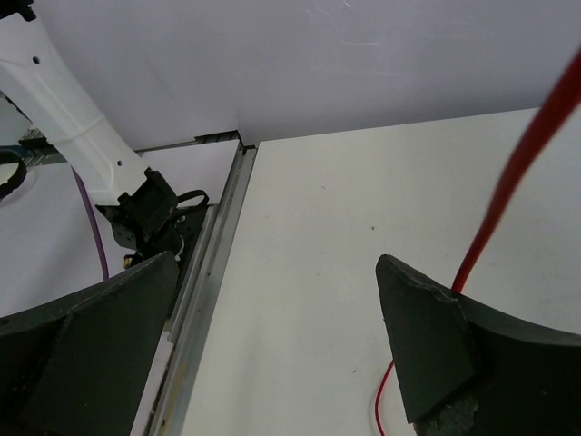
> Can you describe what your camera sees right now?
Two dark gripper fingers reach over a pale tabletop with a metal rail along it, with a red cable on the right and part of a white robot arm with a black end at the upper left.
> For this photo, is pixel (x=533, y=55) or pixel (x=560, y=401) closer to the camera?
Weighing pixel (x=533, y=55) against pixel (x=560, y=401) for camera distance, the nearer is pixel (x=560, y=401).
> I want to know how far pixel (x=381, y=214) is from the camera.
Pixel (x=381, y=214) lies at roughly 51.3 cm from the camera.
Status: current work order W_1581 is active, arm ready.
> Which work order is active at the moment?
The active work order is W_1581.
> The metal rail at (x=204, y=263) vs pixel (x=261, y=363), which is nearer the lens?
The metal rail at (x=204, y=263) and pixel (x=261, y=363) differ in depth, and the closer of them is pixel (x=261, y=363).
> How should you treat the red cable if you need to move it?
Grip it gently and move it slowly, without yanking or sharply bending it.
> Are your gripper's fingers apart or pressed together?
The two black fingers are apart, with a wide gap between them.
